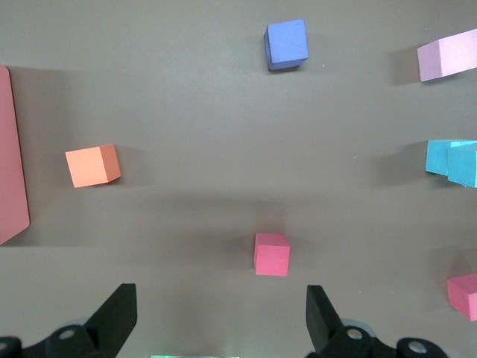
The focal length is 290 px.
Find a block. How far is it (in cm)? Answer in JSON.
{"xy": [284, 37], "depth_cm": 45.2}
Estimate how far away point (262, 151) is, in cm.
54.5
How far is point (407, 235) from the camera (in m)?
0.584
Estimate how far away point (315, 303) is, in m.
0.131
